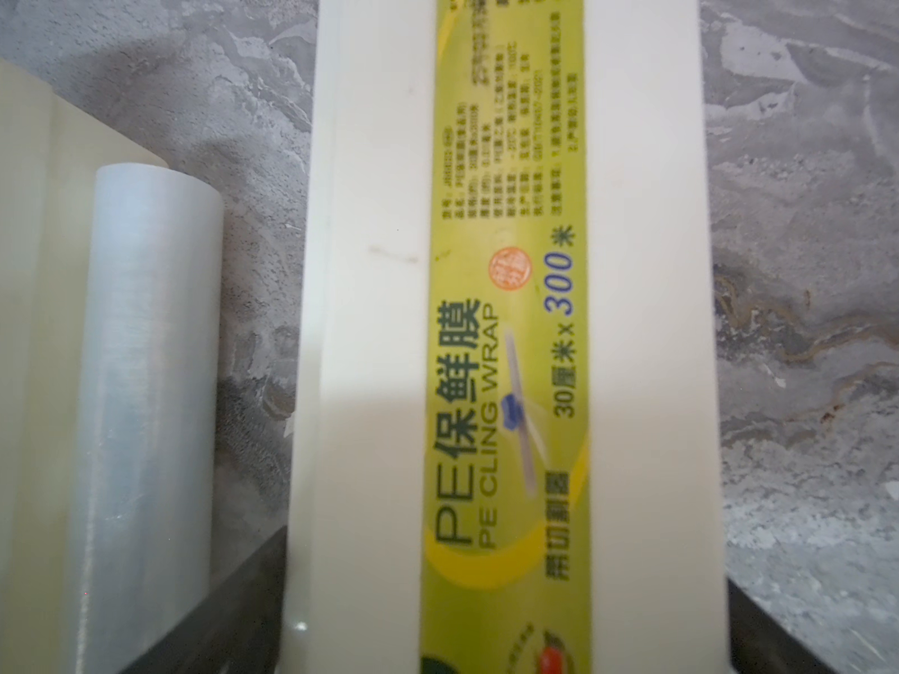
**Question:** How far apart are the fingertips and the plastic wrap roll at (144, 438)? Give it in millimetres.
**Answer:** approx 150 millimetres

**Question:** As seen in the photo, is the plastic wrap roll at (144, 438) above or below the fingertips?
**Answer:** above

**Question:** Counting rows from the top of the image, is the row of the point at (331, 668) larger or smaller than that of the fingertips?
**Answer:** larger

